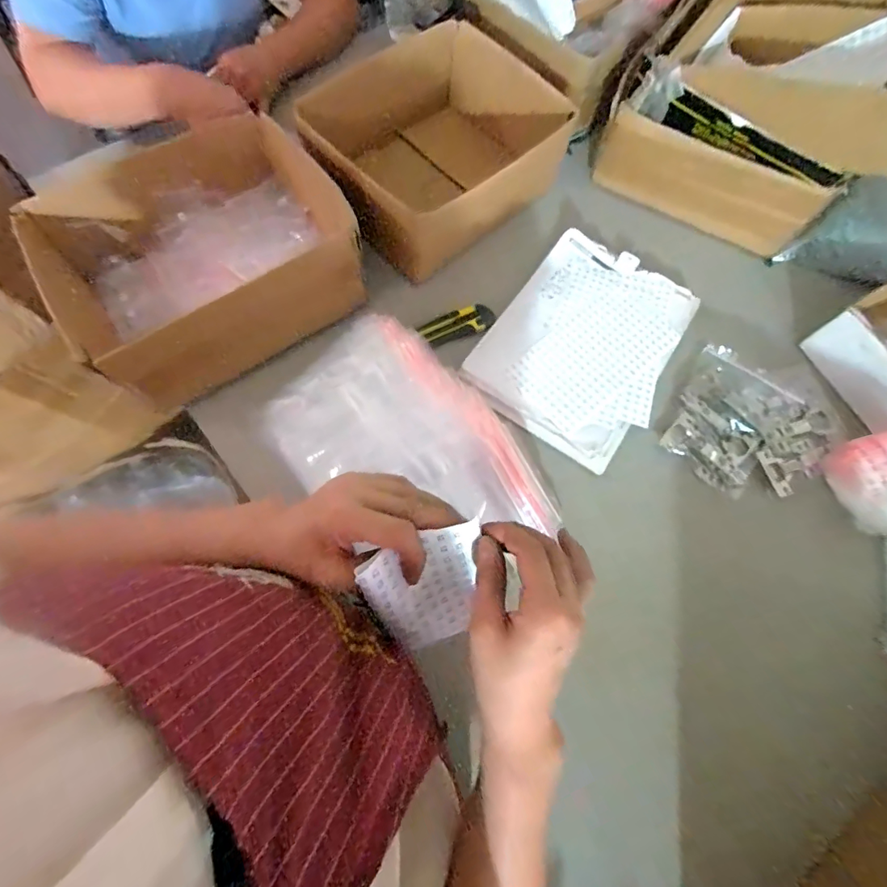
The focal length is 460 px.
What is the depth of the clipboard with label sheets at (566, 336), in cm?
63.8
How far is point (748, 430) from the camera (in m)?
0.58
